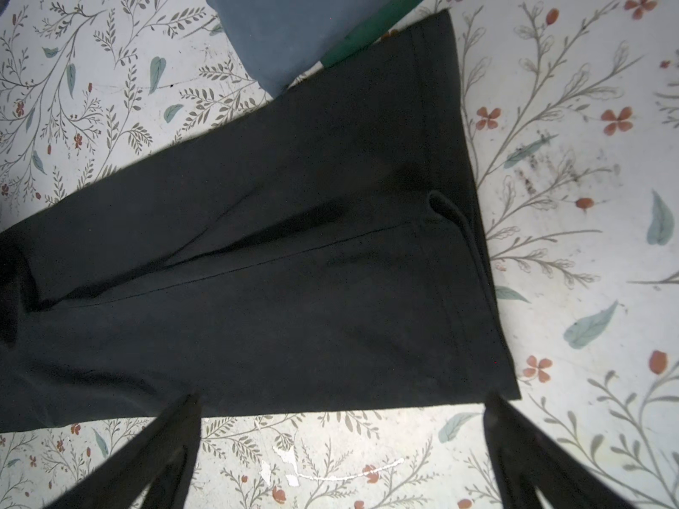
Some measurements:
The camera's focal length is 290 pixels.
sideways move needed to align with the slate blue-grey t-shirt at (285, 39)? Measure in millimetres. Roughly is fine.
Close to 31 millimetres left.
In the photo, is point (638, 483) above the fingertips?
No.
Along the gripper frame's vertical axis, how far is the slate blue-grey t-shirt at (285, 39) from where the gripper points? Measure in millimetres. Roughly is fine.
Shift 114 millimetres up to line up.
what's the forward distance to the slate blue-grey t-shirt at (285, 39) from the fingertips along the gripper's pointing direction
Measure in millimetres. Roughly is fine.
140 millimetres along the approach axis.
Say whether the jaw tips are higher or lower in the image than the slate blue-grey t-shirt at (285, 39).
The jaw tips are lower in the image.
